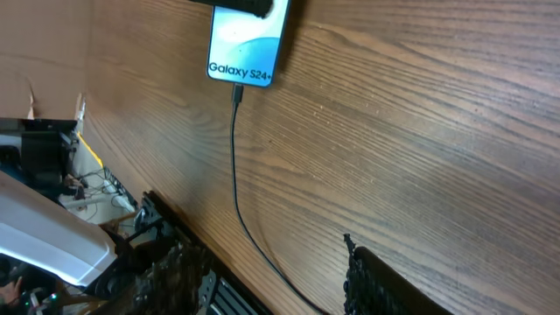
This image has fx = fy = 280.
Operator: How much space is there between your fingertips and the phone? Reply in plain English.
Robot: The phone is 26.5cm away.
